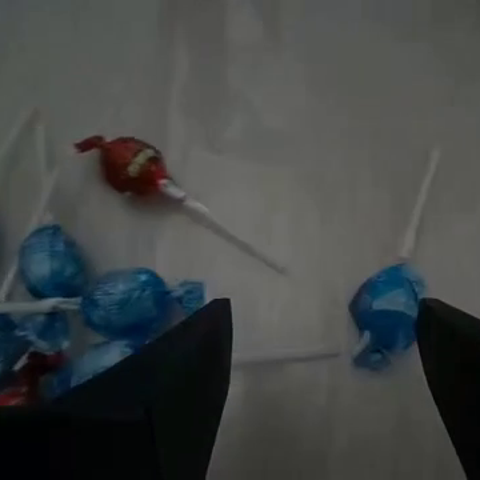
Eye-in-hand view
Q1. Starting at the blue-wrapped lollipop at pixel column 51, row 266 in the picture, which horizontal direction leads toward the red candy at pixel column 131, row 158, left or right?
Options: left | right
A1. right

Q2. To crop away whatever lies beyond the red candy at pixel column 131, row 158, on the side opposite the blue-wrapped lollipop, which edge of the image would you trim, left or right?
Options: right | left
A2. right

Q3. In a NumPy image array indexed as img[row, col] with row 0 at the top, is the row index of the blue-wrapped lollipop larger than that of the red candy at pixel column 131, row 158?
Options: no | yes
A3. yes

